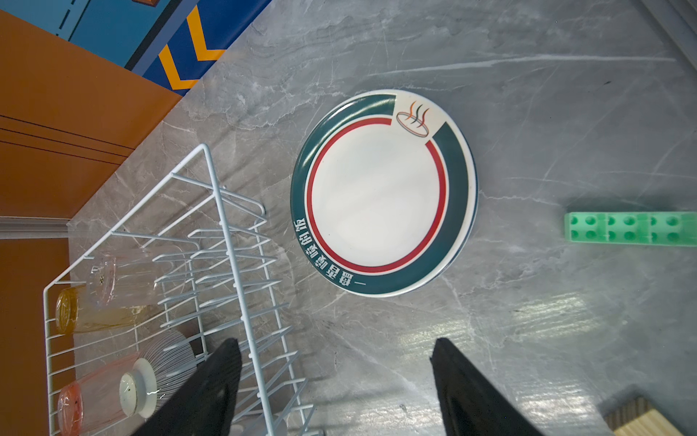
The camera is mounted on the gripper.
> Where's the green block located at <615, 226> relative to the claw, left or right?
right
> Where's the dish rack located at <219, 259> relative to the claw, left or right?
left
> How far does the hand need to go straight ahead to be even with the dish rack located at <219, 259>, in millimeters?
246 millimeters
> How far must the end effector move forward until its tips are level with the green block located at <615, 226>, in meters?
0.09 meters
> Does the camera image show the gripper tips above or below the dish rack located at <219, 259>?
below
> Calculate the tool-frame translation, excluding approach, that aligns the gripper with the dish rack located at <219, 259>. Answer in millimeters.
184 millimeters to the left; 146 millimeters down
